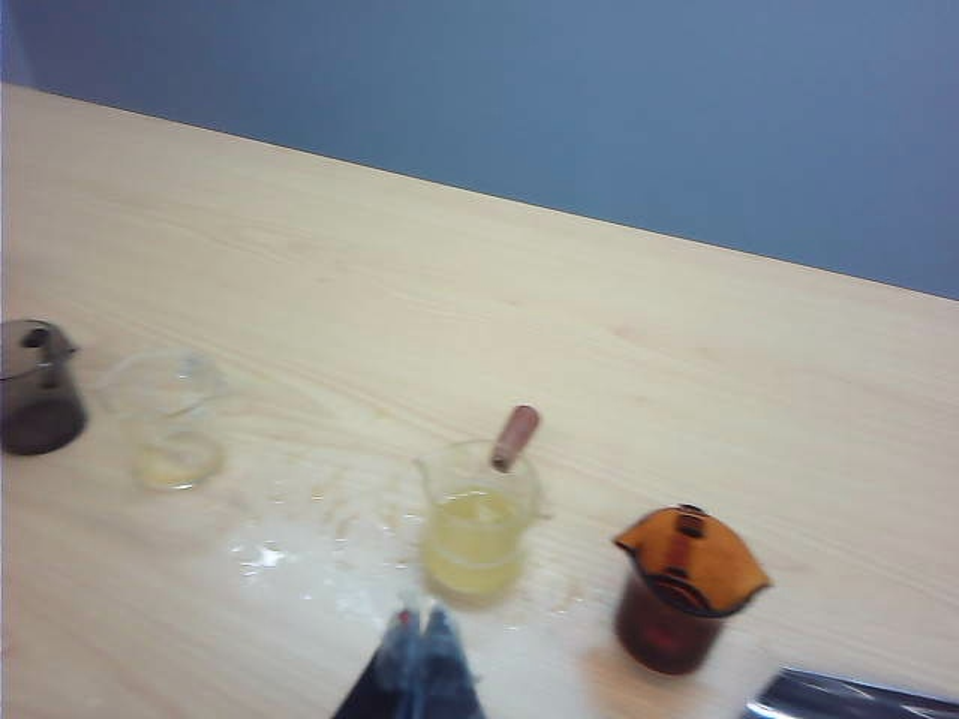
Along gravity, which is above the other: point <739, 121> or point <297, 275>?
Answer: Point <739, 121>
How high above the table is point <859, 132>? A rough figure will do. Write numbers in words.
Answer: Five inches
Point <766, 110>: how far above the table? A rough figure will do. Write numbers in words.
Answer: Five inches
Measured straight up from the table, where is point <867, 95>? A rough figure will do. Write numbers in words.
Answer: Seven inches
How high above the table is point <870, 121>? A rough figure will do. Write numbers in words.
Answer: Six inches
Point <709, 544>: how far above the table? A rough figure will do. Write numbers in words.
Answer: Two inches
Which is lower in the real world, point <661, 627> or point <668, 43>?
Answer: Point <661, 627>
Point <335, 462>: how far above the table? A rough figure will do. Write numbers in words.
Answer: Zero inches
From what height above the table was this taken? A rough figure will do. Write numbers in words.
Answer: Thirteen inches
